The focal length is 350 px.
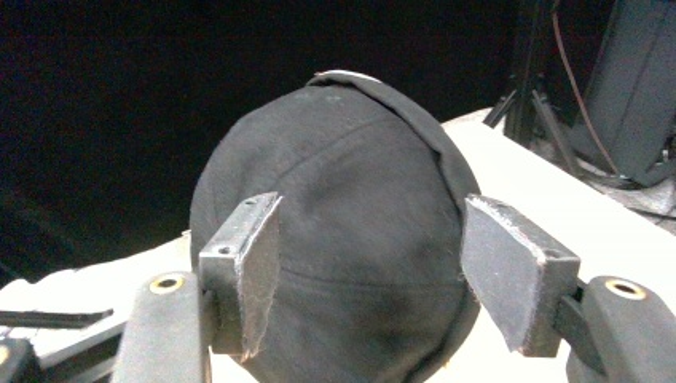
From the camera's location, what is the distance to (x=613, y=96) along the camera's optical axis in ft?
3.692

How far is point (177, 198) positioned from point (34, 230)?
1.412 feet

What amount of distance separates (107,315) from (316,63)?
3.691 ft

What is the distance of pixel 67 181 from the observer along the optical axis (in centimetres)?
100.1

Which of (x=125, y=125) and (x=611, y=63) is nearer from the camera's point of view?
(x=125, y=125)

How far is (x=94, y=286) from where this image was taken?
51.59 inches

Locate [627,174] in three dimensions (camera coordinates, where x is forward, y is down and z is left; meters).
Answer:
(1.186, -0.057, -1.000)

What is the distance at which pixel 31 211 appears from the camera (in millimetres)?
1025

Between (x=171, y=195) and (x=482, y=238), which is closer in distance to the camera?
(x=482, y=238)

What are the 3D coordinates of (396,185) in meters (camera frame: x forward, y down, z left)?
(0.149, -0.002, -0.025)

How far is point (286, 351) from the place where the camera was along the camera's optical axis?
0.156 m

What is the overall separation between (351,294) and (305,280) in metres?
0.019

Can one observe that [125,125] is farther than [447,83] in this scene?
No

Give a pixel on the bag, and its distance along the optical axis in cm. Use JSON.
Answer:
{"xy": [351, 198], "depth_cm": 14.5}

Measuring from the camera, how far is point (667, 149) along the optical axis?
1117 millimetres

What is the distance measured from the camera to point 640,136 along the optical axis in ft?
3.614

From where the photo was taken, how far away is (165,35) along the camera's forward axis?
874 millimetres

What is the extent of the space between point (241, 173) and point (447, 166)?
0.313ft
